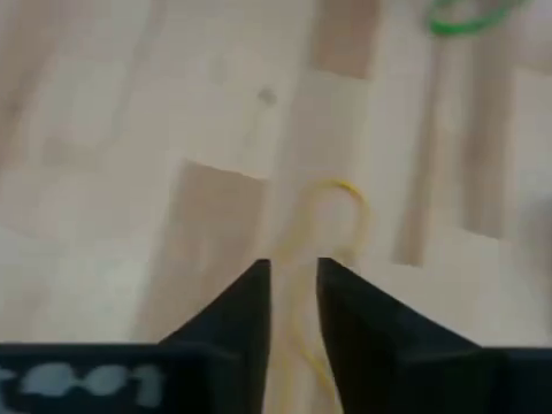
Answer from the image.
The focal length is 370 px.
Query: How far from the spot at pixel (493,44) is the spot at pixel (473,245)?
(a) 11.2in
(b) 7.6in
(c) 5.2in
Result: c
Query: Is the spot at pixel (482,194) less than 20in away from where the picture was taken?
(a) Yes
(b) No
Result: a
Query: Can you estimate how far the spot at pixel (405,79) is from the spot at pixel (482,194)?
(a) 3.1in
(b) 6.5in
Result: a
